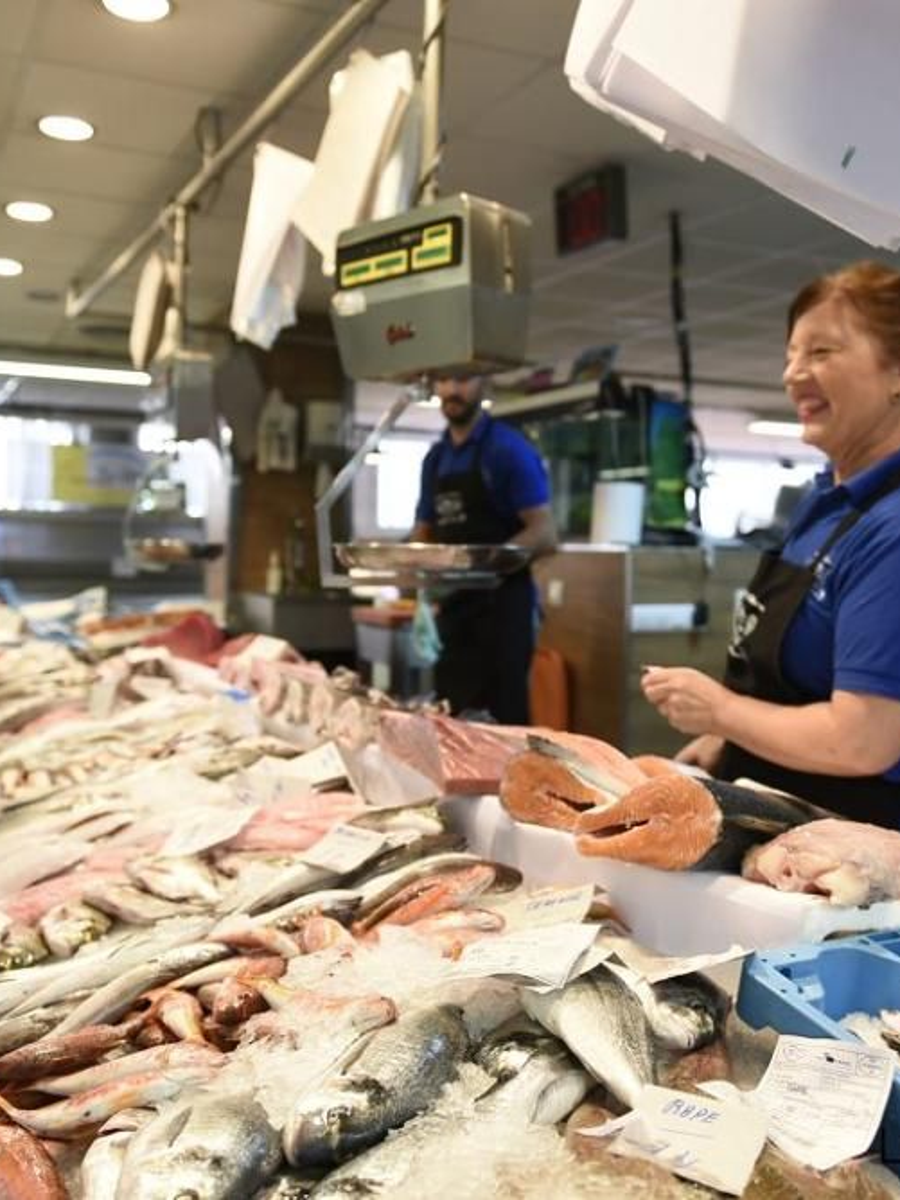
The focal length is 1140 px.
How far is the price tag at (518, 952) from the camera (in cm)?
137.7
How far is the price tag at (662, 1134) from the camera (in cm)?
110.1
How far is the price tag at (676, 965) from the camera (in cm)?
148.9
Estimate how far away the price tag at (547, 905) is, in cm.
165.0
